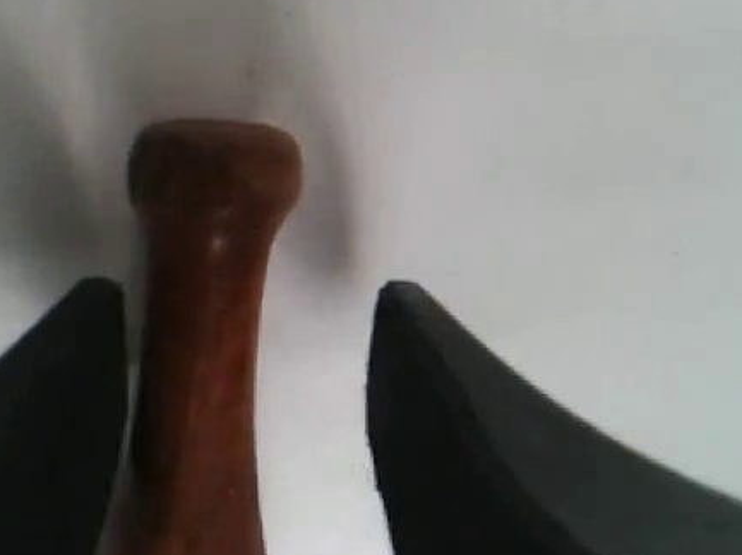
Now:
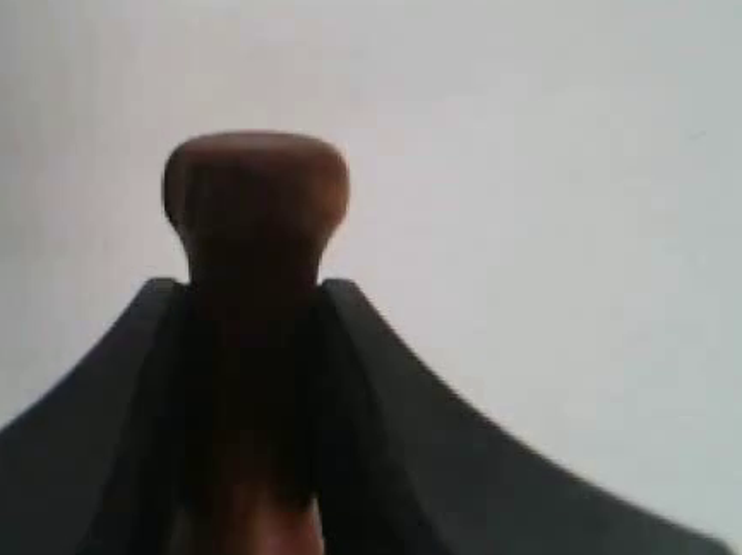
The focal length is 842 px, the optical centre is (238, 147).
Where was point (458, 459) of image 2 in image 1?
on the gripper
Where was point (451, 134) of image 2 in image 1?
out of view
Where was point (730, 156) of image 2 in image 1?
out of view
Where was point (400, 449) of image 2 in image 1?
on the gripper
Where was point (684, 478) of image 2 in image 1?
out of view
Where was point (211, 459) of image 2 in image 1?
on the gripper
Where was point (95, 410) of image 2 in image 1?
on the gripper
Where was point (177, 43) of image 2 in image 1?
out of view
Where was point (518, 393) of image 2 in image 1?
out of view
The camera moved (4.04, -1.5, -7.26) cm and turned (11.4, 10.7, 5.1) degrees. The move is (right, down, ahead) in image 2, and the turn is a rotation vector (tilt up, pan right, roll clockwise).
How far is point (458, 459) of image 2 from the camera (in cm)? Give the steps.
Same point in image 1: it moves with the camera, so can't triangulate
Depth by eye ≈ 7.1 cm
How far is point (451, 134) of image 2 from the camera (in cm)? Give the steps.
Same point in image 1: out of view, so can't triangulate
Depth by eye ≈ 25.0 cm
